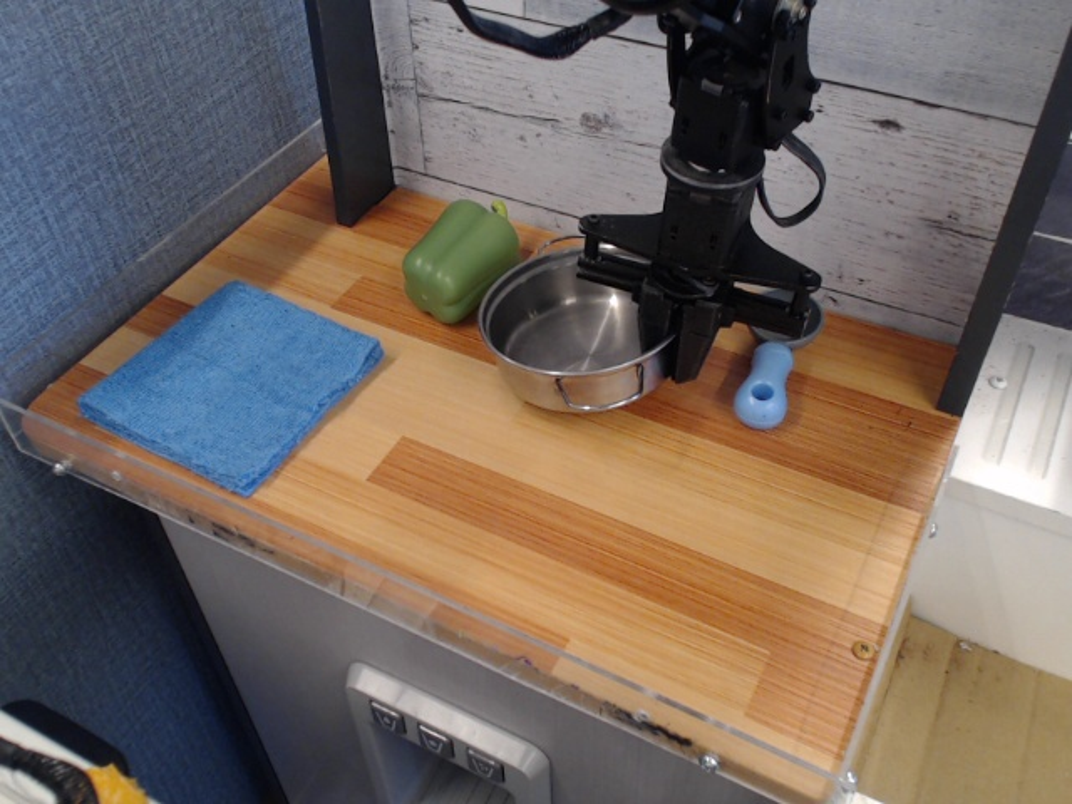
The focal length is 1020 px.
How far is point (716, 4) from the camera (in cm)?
32.2
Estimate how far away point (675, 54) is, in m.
0.372
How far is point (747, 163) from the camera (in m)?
0.389
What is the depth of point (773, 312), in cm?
42.8
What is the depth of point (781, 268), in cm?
42.0
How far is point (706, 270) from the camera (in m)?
0.418
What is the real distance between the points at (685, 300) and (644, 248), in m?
0.032
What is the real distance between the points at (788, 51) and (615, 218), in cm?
11.4
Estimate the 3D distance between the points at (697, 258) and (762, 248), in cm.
3.2
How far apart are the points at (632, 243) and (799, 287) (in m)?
0.071
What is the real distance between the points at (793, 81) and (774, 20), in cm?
3.4
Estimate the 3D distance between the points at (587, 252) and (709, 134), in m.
0.089
